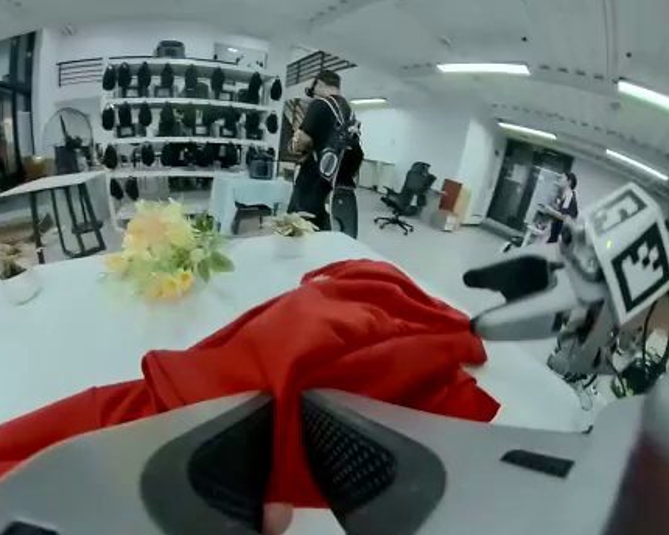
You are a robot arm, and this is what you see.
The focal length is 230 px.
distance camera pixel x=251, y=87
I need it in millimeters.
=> approx. 2194 millimeters
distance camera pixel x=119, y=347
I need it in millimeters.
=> approx. 174 millimeters
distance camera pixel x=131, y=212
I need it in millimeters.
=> approx. 2089 millimeters
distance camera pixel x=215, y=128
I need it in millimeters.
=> approx. 2244 millimeters
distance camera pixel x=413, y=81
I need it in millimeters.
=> approx. 3694 millimeters
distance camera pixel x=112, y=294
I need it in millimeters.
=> approx. 228 millimeters
